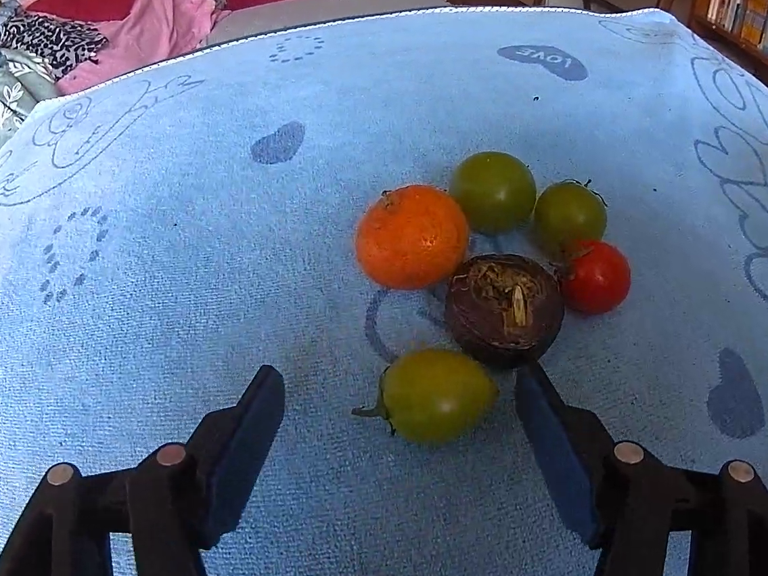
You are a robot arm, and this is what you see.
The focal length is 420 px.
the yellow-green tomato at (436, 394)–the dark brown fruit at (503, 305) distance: 1.4 inches.
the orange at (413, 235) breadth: 1.5 inches.
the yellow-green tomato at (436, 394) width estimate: 1.1 inches.
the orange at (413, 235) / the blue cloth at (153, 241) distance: 5.0 inches.
